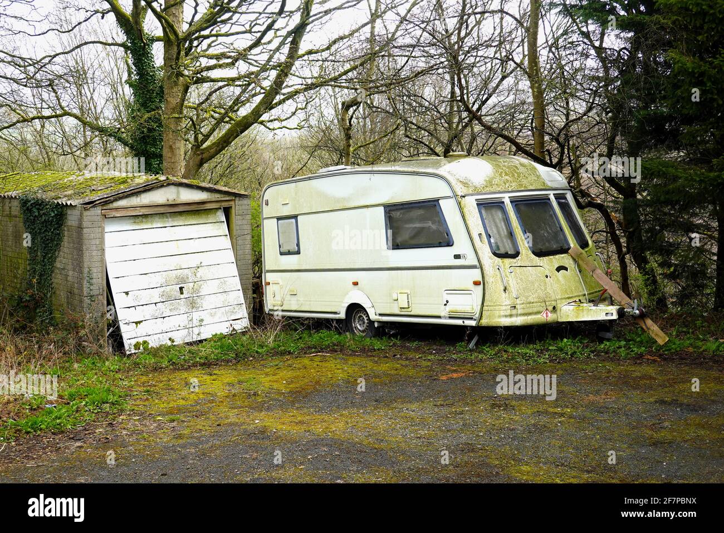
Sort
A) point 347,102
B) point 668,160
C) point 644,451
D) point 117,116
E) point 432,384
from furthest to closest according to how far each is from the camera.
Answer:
point 117,116 > point 347,102 > point 668,160 > point 432,384 > point 644,451

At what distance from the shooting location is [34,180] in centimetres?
1510

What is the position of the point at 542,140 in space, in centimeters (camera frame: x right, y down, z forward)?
(352, -246, 1391)

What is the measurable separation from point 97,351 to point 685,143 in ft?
32.5

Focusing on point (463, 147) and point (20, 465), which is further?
point (463, 147)

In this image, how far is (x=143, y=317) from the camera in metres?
11.8

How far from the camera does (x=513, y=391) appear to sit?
26.8 feet

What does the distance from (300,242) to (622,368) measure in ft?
20.5

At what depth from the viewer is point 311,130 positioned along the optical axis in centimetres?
2189

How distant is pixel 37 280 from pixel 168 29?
5916 millimetres

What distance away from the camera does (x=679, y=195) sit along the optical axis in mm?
10344

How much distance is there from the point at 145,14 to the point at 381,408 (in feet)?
43.5

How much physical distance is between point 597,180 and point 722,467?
1021cm

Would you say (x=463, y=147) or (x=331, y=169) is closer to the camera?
(x=331, y=169)

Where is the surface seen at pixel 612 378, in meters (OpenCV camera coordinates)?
(2.99, 1.33, 8.48)

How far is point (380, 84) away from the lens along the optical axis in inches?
580

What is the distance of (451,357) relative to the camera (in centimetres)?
1020

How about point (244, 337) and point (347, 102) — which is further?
point (347, 102)

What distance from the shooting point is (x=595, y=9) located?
1312cm

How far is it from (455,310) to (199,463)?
5.30 m

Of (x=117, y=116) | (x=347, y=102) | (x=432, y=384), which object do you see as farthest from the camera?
(x=117, y=116)

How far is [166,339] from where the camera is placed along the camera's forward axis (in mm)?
11992
